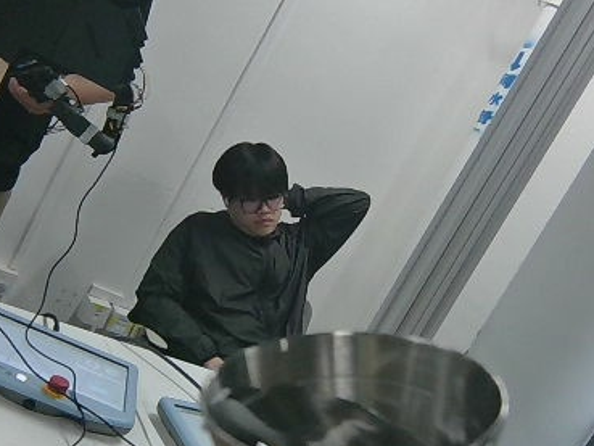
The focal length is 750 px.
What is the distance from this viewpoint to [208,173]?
2.727 metres

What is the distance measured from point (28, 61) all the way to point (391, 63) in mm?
1852

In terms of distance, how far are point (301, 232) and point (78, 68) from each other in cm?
117.6

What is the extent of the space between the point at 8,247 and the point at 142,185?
0.493 meters

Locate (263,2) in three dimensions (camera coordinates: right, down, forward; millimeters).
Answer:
(-116, -757, 2600)

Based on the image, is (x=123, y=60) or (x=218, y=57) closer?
(x=123, y=60)

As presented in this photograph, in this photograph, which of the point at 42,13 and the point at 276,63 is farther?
the point at 276,63

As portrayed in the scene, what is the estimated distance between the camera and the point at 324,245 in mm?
2235

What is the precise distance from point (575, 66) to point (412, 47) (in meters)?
2.264

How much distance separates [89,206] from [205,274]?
77.3 centimetres

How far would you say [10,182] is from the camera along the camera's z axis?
158.9 cm

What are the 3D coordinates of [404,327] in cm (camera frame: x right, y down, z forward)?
(10.9, 10.6, 75.7)

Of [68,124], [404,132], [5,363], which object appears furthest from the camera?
[404,132]

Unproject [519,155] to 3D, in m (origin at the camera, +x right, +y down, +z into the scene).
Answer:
(0.219, -0.066, 0.742)

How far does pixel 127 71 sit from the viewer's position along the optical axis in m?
1.181

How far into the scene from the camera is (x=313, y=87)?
2793 millimetres

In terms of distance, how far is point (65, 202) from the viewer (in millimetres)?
2542

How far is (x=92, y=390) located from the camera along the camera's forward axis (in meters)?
1.108

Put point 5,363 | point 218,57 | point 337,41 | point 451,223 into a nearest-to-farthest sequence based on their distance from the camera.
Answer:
point 451,223 < point 5,363 < point 218,57 < point 337,41

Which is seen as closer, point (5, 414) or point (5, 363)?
point (5, 414)

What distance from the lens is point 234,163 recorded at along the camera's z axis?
2.058 m

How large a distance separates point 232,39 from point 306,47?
285 millimetres

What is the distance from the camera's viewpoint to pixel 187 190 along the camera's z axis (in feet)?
8.922
